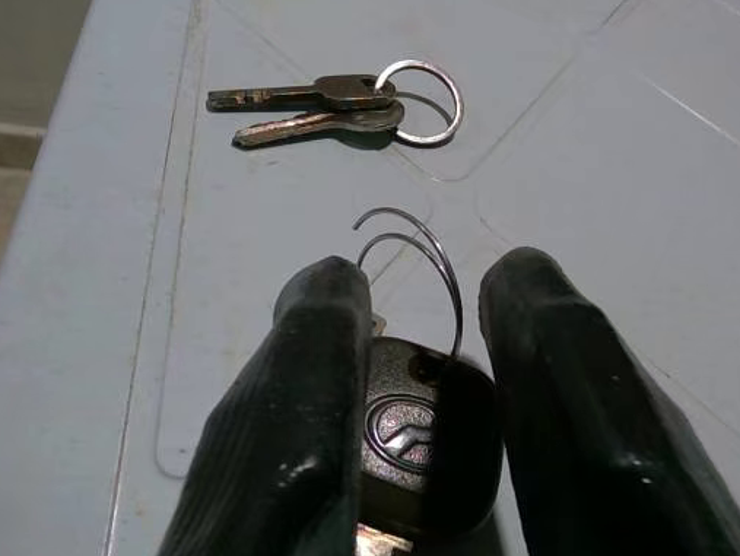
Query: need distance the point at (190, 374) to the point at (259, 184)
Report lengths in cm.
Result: The estimated distance from the point at (259, 184) to the point at (190, 374) is 5.1cm.
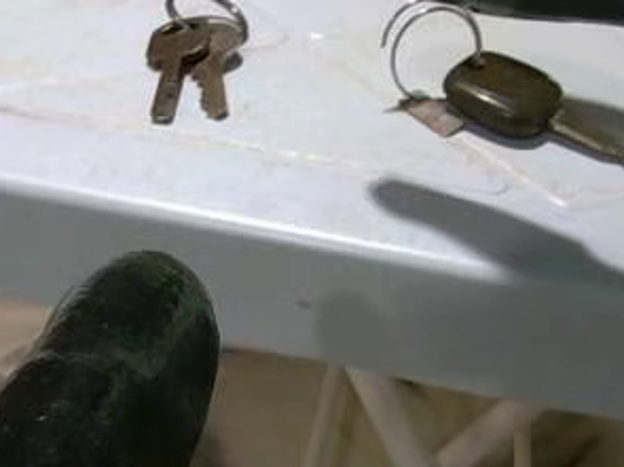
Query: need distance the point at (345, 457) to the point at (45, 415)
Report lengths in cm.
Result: The estimated distance from the point at (45, 415) to the point at (345, 457) is 93.1cm.
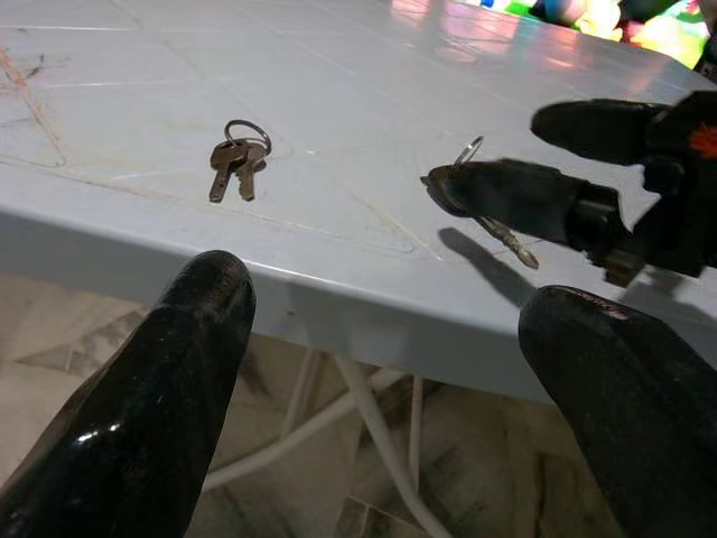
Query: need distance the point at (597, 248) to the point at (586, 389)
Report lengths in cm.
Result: The estimated distance from the point at (586, 389) to the point at (597, 248) is 10.9cm.
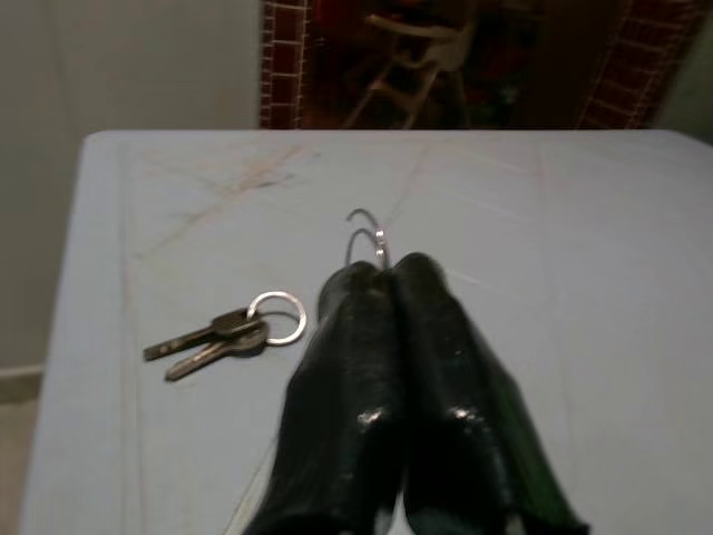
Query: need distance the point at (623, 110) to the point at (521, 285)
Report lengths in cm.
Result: The estimated distance from the point at (521, 285) to the point at (623, 110) is 102.5cm.
